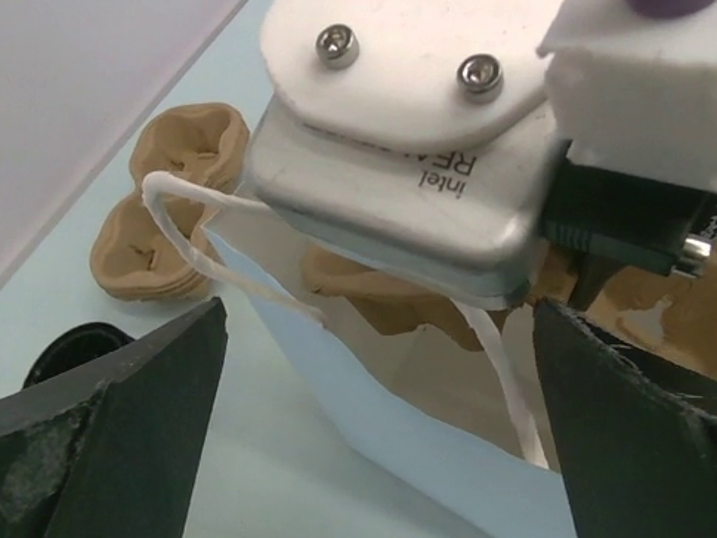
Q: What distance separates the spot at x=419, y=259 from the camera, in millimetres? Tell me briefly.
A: The spot at x=419, y=259 sits 86 mm from the camera.
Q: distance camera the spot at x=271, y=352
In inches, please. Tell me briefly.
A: Measured from the camera, the spot at x=271, y=352 is 19.0 in away.
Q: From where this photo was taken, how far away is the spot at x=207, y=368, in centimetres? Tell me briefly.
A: In this image, the depth of the spot at x=207, y=368 is roughly 13.2 cm.
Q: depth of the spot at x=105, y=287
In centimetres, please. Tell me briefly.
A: From the viewpoint of this photo, the spot at x=105, y=287 is 47.9 cm away.
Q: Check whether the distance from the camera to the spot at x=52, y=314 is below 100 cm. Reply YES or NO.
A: YES.
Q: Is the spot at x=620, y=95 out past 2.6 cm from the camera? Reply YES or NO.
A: YES.
